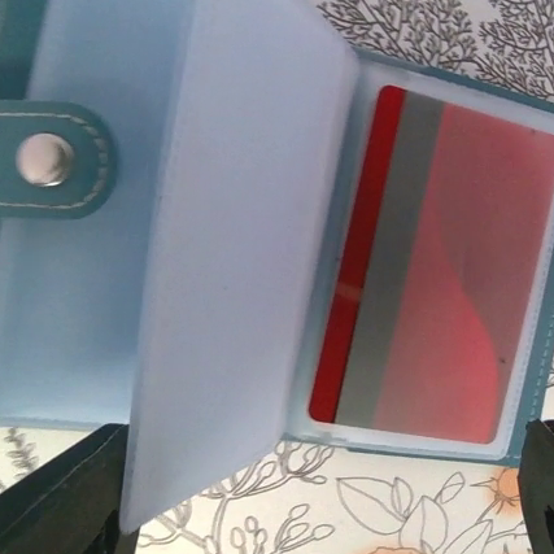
Prompt: If the camera wanted to lean toward the teal card holder located at (x=153, y=109), which way would it lean, right or left?
Response: left

Prompt: To centre the teal card holder located at (x=153, y=109) by trimming the frame, which side should I trim, right or left?
Response: right

Prompt: For someone behind the camera facing the same way, is the red VIP card located at (x=426, y=332) on their right-hand side?
Response: yes

Prompt: If I poke the red VIP card located at (x=426, y=332) on its left side, will it slide toward the centre of the photo?
Response: no

